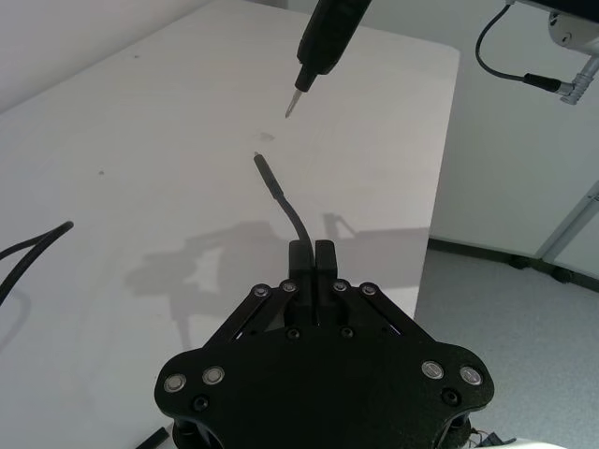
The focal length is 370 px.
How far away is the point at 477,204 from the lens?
116.4cm

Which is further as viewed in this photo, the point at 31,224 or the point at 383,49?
the point at 383,49

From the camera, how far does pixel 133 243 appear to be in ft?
1.124

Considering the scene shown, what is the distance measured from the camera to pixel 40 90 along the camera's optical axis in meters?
0.527

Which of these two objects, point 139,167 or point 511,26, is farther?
point 511,26

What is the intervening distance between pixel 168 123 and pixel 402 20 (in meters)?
0.663

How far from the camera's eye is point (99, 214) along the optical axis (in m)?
0.362

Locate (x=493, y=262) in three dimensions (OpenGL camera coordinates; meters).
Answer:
(0.721, -0.134, -1.353)

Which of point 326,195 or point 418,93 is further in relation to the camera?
point 418,93

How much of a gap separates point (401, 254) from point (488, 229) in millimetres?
1016

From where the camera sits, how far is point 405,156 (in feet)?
1.545

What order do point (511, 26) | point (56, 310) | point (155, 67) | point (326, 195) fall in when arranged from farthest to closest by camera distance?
point (511, 26) > point (155, 67) > point (326, 195) > point (56, 310)

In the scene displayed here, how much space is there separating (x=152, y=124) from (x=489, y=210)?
1.063 metres

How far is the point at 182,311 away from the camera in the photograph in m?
0.301

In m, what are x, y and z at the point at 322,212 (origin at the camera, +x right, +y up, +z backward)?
(0.025, 0.014, -0.389)

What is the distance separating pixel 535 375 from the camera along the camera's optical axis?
1.063 metres

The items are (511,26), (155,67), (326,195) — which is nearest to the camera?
(326,195)

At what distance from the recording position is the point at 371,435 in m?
0.093

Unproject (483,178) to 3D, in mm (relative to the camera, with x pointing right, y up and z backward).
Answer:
(555, 144, -1099)

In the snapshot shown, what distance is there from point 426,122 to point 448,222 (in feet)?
2.603

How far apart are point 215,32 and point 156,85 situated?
0.750 ft

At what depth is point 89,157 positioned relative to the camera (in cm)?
41.8

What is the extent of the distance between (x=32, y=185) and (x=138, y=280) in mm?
177
